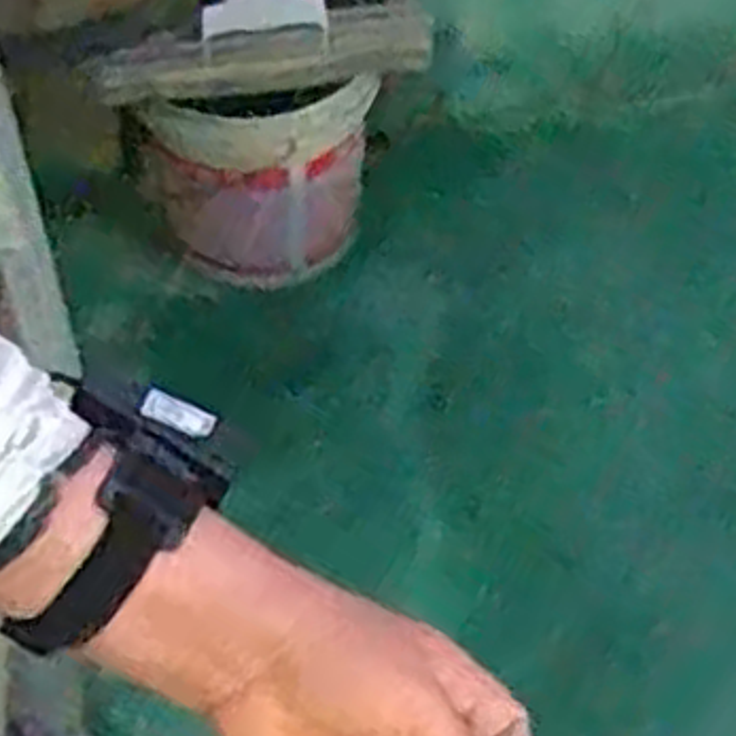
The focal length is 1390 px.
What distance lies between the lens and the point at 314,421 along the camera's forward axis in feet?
5.88

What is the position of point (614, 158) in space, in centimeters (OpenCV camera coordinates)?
(30.5, -25.9, 169.9)

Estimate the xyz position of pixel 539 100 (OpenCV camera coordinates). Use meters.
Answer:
(0.215, -0.334, 1.714)

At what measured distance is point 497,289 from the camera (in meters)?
1.77

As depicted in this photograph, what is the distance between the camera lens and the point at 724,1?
1.59m

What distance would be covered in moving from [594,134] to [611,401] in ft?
1.09

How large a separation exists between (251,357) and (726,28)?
718 mm

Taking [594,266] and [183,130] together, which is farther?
[594,266]

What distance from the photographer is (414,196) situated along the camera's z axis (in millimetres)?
1790

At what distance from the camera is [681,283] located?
1.71m

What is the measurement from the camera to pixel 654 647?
167.4cm

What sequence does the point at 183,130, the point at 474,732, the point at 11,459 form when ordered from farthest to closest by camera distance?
the point at 183,130, the point at 474,732, the point at 11,459

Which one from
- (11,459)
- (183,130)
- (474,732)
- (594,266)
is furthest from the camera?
(594,266)

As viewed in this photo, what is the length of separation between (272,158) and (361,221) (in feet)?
0.79

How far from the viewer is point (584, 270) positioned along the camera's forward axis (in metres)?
1.74

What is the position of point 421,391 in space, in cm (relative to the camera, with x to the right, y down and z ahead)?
(6.8, 2.8, 179.0)

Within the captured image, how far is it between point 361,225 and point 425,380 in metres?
0.22

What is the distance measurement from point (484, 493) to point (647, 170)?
1.476ft

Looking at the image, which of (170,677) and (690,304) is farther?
(690,304)

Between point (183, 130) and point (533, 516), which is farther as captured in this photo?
point (533, 516)

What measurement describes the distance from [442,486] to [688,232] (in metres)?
0.44

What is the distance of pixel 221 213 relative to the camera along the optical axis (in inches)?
66.69

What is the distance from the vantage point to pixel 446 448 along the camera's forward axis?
1777 mm
